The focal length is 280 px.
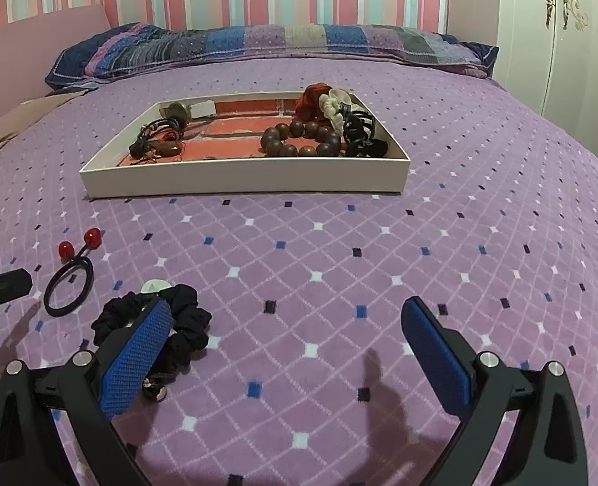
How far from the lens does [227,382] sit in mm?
127

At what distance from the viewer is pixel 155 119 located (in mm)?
385

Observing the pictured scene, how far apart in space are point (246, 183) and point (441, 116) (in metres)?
0.410

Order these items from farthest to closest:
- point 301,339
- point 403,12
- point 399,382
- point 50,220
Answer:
1. point 403,12
2. point 50,220
3. point 301,339
4. point 399,382

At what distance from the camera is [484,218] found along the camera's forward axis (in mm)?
223

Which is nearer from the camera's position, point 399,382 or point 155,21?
point 399,382

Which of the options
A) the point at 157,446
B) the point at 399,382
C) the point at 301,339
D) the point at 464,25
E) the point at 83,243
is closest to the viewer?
the point at 157,446

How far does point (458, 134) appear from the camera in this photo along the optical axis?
1.235ft

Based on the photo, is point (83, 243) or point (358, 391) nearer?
point (358, 391)

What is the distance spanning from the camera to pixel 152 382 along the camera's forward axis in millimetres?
115

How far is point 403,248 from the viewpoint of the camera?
0.651 feet

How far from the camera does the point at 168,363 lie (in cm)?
12.0

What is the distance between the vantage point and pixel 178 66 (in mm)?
910

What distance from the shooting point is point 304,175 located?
0.239 metres

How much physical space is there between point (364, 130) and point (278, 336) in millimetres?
230

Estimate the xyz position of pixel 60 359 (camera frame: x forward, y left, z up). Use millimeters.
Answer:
(117, 146, -78)

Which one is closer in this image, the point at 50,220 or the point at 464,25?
the point at 50,220

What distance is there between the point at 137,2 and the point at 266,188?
6.667 ft

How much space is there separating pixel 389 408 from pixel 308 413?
40mm

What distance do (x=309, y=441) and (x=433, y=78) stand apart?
1.014m

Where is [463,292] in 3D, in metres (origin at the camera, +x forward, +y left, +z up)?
(0.166, -0.112, -0.035)

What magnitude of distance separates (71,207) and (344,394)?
31.0 cm

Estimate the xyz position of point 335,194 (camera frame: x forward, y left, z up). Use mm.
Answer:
(249, -33, 44)
